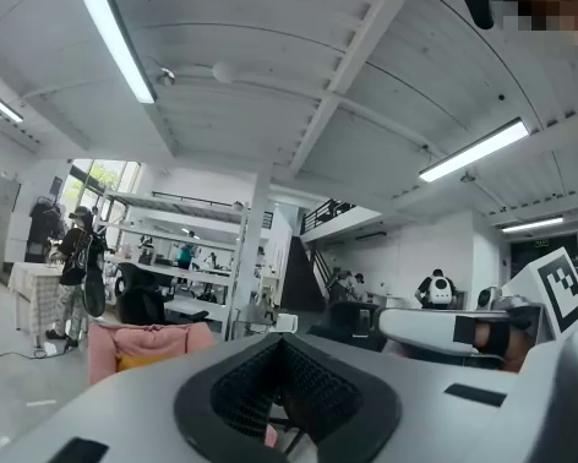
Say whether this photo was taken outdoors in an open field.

No

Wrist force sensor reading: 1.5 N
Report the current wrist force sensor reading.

The wrist force sensor reads 1.5 N.

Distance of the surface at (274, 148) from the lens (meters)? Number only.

2.54

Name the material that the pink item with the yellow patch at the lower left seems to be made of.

Fabric

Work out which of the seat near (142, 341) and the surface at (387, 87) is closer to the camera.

seat near (142, 341)

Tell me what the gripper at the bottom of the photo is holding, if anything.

Nothing

